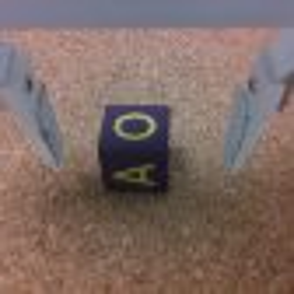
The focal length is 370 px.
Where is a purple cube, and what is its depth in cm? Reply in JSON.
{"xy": [138, 148], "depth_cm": 16.0}
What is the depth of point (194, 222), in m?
0.18
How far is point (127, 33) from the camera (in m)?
0.30
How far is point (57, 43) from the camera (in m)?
0.29
